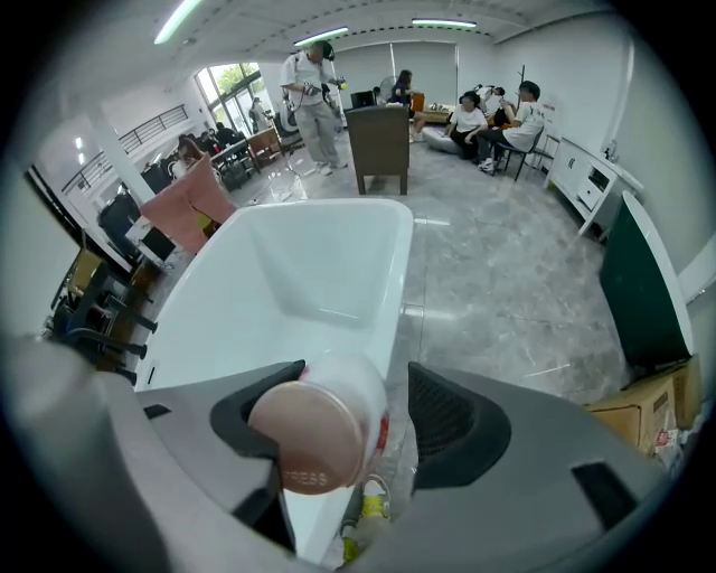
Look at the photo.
<question>Estimate the distance from the camera to the bathtub @ (x=302, y=270). Reply in plain English.</question>
<answer>Estimated at 0.668 meters.</answer>
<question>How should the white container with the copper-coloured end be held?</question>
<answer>Grip its sides gently, without squeezing hard.</answer>
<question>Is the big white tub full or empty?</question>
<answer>The big white tub looks empty.</answer>
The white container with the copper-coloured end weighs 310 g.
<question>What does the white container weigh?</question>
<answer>The white container weighs 310 g.</answer>
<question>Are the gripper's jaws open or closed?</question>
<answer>Open</answer>
